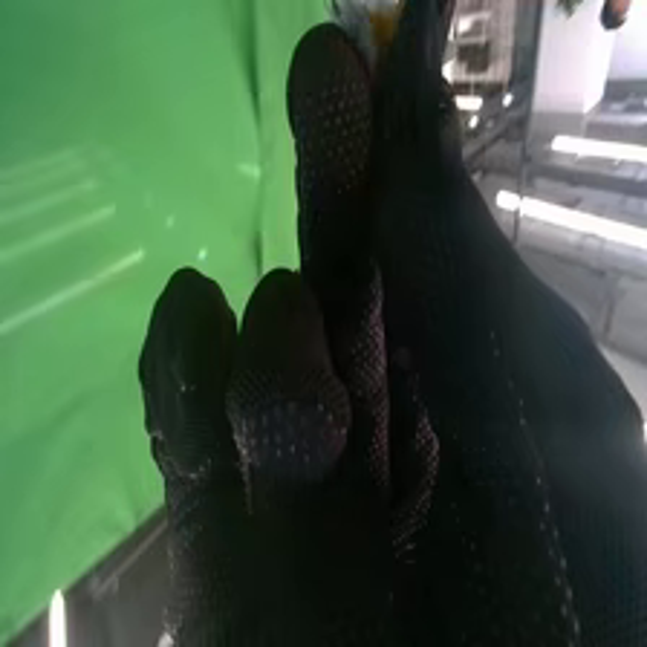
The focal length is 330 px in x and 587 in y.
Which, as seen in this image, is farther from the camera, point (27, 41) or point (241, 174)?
point (241, 174)

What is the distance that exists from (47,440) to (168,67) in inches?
28.04

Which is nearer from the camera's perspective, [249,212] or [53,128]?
[53,128]

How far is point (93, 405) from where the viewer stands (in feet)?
3.31

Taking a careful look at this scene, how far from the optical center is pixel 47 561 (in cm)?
104.1

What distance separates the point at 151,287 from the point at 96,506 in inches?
18.60

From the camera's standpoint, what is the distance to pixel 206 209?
108.6 centimetres

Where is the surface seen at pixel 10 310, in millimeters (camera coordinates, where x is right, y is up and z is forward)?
(-809, 15, 828)

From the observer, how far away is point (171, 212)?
1.02m

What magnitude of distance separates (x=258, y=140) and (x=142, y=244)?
16.63 inches

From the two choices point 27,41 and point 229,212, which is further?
point 229,212

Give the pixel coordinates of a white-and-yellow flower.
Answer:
[382,24]

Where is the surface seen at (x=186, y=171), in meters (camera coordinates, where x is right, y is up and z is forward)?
(-0.438, 0.262, 1.015)

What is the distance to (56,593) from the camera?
41.75 inches

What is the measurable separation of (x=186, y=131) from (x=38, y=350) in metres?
0.53

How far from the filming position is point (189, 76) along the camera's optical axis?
959 millimetres

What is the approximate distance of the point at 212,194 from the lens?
1085mm

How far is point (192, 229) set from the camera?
1069 mm
